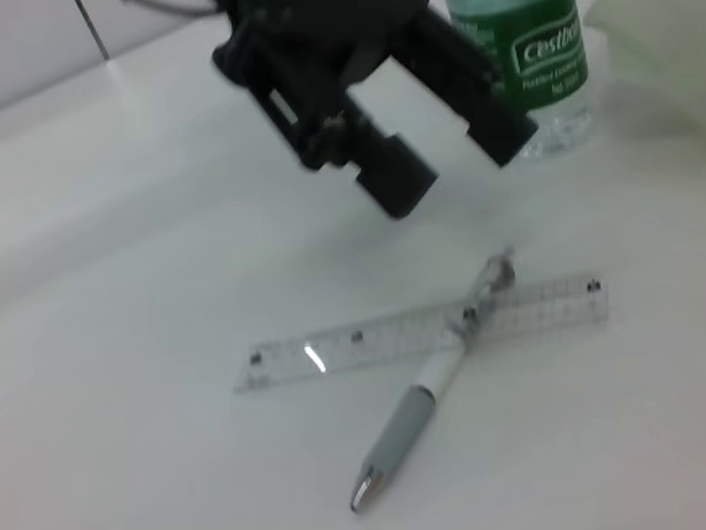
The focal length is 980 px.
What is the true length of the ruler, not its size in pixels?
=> 15.9cm
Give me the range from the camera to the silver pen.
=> 37.1cm
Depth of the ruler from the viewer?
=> 40.3cm
